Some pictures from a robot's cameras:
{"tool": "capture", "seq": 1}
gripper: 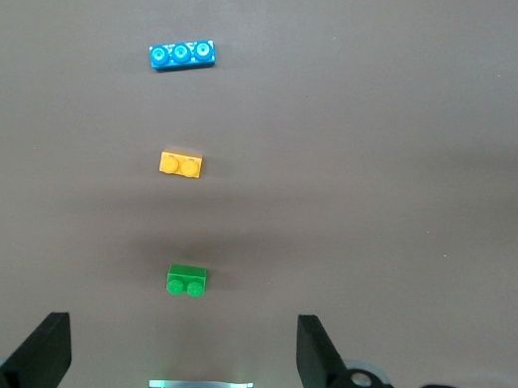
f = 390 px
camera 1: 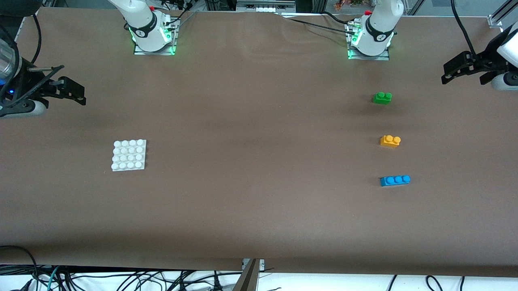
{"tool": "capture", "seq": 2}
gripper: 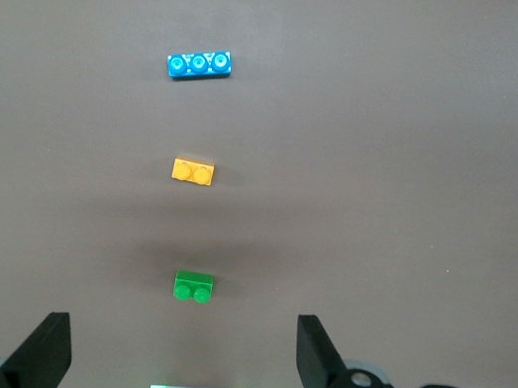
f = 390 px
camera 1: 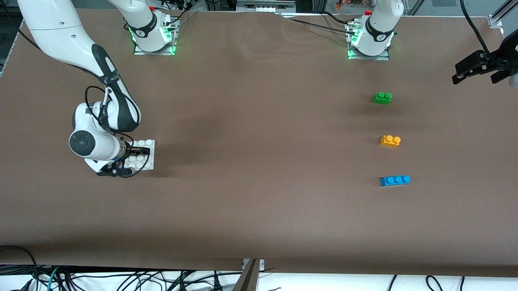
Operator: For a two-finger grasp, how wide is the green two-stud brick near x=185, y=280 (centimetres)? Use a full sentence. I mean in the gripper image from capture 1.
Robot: Edge to edge, the green two-stud brick near x=185, y=280 spans 6.5 centimeters.
